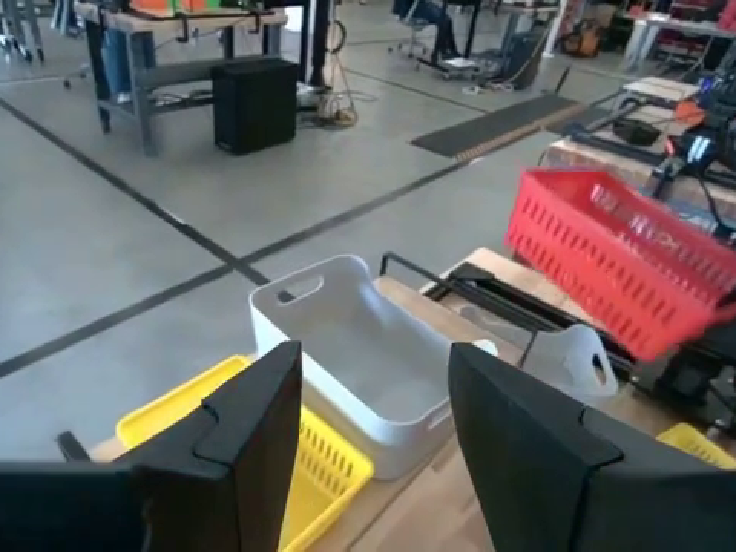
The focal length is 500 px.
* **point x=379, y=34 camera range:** 695.1 centimetres
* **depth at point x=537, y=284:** 94.9 centimetres
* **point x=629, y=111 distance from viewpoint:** 200.0 centimetres
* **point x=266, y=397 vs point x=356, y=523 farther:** point x=356, y=523
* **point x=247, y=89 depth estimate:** 334.2 centimetres
